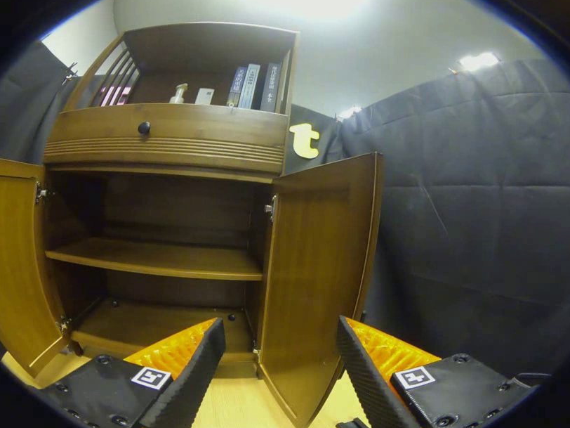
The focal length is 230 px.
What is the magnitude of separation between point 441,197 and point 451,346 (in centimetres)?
61.4

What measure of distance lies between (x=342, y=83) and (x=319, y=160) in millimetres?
722

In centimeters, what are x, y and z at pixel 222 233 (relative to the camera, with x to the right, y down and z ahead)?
(-22.6, 7.9, 78.8)

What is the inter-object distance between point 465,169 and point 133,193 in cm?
114.9

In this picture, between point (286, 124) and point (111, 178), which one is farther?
point (111, 178)

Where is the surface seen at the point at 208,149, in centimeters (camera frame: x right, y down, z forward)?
(-14.5, -14.1, 39.6)

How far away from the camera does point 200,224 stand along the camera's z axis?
0.761m

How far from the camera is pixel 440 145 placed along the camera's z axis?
0.662m

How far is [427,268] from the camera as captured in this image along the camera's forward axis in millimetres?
680

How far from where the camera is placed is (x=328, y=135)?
1308mm

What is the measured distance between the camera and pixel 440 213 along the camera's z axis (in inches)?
25.86

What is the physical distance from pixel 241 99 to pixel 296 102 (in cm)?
83.8

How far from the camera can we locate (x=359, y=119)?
44.65 inches

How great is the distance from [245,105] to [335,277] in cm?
54.0

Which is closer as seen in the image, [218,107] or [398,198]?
[218,107]

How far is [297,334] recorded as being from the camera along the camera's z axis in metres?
0.299

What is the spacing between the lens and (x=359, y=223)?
197mm

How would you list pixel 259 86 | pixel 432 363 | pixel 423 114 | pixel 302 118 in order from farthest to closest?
pixel 302 118 → pixel 423 114 → pixel 259 86 → pixel 432 363

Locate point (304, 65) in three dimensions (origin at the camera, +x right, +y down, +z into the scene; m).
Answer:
(0.135, -1.148, 1.222)

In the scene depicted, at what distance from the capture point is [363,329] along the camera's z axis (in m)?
0.114

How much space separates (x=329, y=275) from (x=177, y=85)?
0.900 metres

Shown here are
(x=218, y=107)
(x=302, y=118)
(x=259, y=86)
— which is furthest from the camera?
(x=302, y=118)

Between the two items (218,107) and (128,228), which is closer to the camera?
(218,107)
